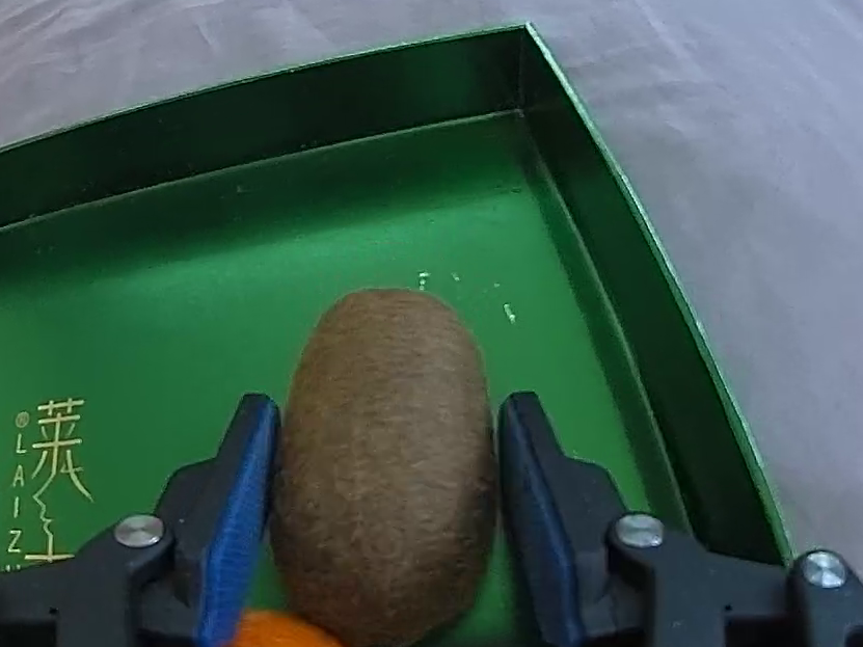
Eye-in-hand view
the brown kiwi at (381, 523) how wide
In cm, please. Roughly 3.7 cm.
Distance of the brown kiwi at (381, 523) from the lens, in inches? Roughly 3.6 in.
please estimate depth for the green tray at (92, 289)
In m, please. Roughly 0.173 m.
